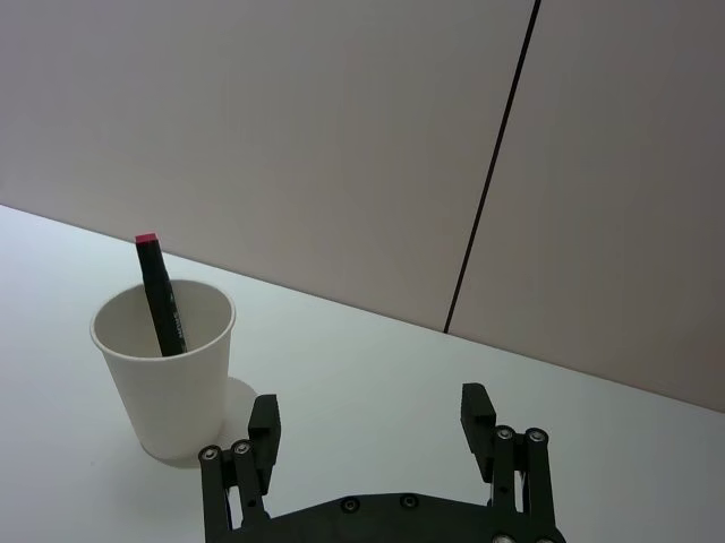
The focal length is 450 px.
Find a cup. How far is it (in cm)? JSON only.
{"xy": [172, 395], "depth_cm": 28.0}
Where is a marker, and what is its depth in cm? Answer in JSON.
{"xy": [160, 294], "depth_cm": 31.3}
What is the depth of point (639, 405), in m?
0.443
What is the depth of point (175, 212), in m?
0.535
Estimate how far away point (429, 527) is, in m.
0.108
